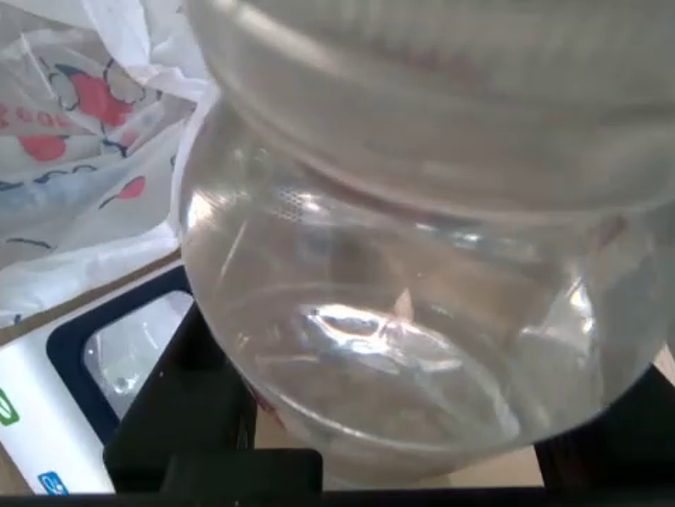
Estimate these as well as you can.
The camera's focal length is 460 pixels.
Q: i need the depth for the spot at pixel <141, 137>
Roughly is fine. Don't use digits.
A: Thirteen inches
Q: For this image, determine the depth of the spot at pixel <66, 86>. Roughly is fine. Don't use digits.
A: Thirteen inches
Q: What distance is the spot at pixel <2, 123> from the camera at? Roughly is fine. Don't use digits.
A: Eleven inches
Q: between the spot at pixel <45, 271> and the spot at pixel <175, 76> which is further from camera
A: The spot at pixel <175, 76>
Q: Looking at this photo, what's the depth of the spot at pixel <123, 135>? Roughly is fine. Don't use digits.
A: Thirteen inches
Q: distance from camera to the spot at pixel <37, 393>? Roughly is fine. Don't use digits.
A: Eight inches
